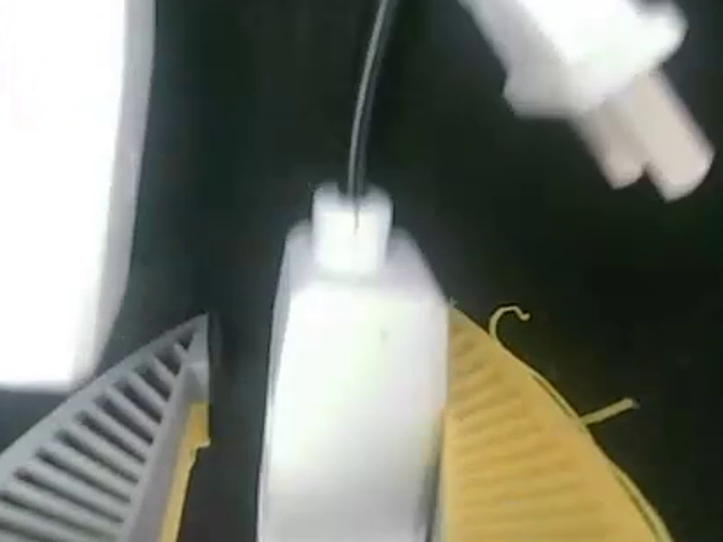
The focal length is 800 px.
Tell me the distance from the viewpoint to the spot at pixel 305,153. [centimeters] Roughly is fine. 10 cm.
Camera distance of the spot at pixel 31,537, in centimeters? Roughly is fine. 8 cm.
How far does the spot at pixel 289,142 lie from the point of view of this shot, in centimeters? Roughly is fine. 10 cm.
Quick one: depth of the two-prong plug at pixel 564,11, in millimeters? 81 mm.
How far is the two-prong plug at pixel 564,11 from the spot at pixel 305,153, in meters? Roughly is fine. 0.04 m.
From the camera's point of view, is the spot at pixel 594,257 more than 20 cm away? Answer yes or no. No.
